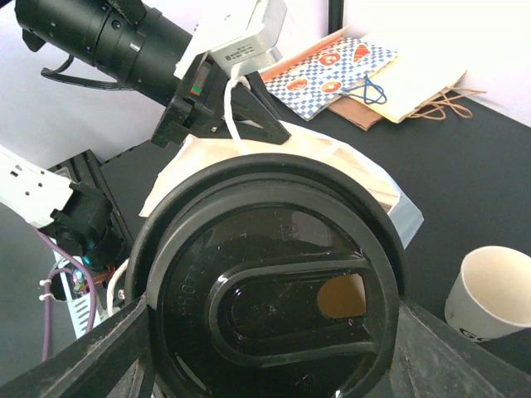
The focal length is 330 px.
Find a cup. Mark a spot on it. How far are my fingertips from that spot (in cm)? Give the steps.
Where the fingertips would meet: at (271, 312), depth: about 9.6 cm
Cup: at (485, 296), depth: about 39.4 cm
Ahead = object depth - fingertip depth = 39.4 - 9.6 = 29.8 cm
Right of the fingertips: about 27.1 cm
Down from the fingertips: about 8.5 cm
Distance = sqrt(ahead^2 + right^2 + down^2) = sqrt(29.8^2 + 27.1^2 + 8.5^2) = 41.2 cm
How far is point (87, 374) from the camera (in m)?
0.064
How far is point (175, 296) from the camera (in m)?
0.090
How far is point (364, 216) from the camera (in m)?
0.100
